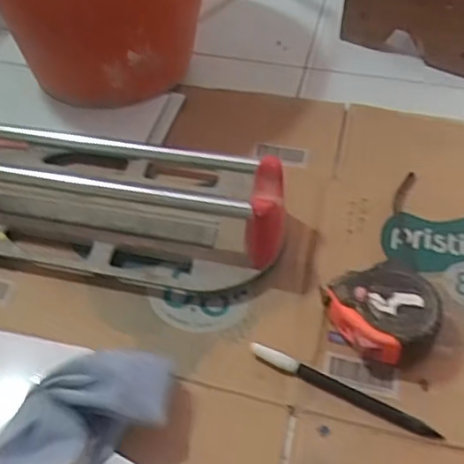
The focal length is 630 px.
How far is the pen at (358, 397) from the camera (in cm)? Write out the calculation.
Opposite edges: (250, 347), (442, 440)
Real size parallel to the image plane ≈ 16.4 cm
Size in pixels = √((442 − 250)² + (440 − 347)²) = 213 px
Distance = focal length × real size / size in pixels = 630 × 16.4 / 213 = 48.5 cm
